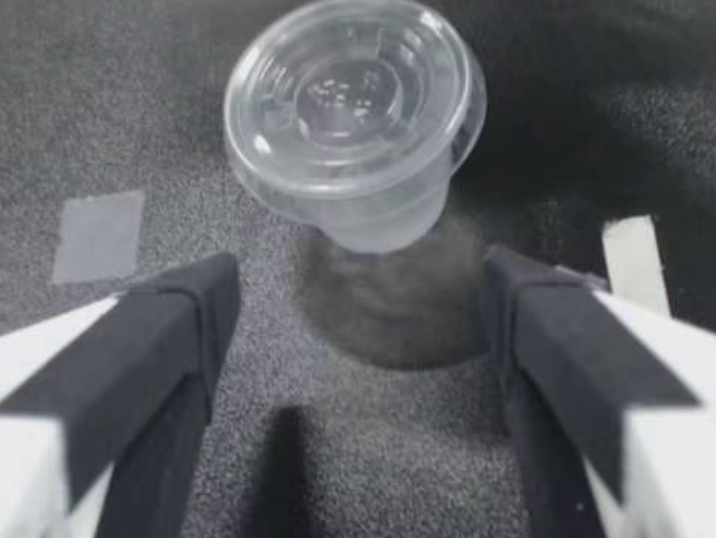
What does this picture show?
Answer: A clear plastic cup with a lid sits on a dark speckled surface, with two dark gripper fingers in the foreground and pieces of tape or similar material on either side.
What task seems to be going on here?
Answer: Possibly picking up or placing a lidded cup
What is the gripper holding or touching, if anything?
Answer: Nothing, its fingers are open and empty
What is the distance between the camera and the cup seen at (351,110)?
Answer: 6.3 inches
